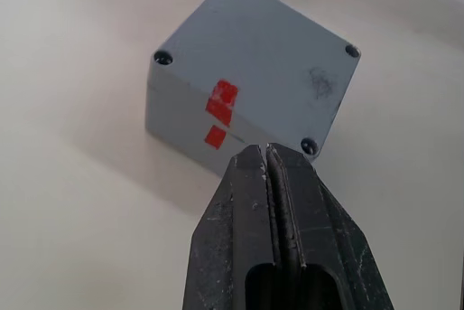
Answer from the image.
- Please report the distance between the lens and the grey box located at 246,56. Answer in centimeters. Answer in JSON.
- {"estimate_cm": 15.5}
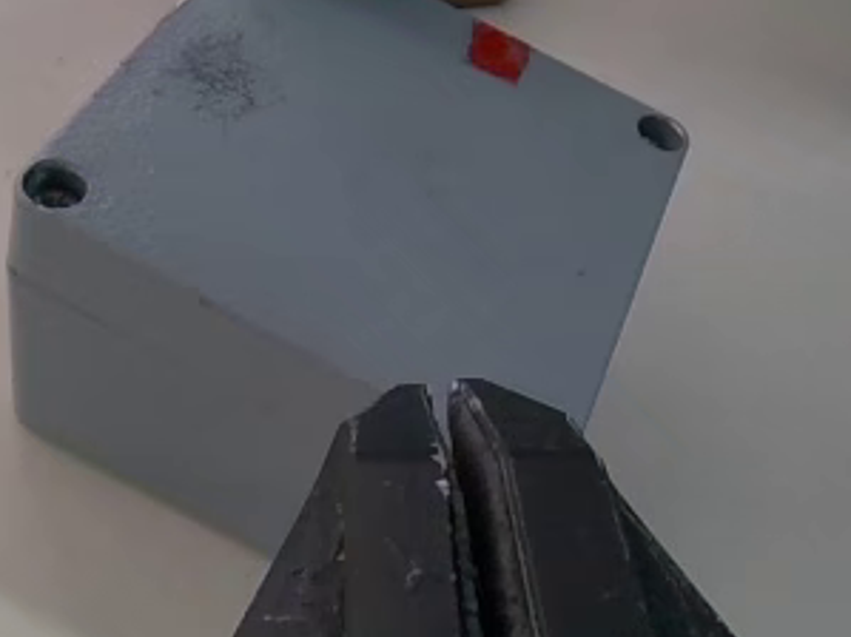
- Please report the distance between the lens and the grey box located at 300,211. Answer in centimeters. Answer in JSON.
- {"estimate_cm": 14.6}
